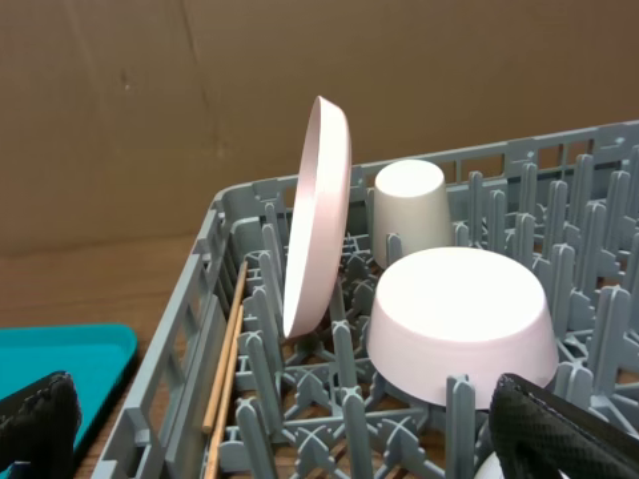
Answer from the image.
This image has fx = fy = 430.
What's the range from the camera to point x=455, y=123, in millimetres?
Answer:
Around 572 millimetres.
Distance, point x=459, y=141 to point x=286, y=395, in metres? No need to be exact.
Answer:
Close to 0.41 metres.
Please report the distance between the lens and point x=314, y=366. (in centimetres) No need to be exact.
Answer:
34 centimetres.
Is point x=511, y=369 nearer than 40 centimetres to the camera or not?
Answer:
Yes
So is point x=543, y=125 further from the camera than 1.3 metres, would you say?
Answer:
No
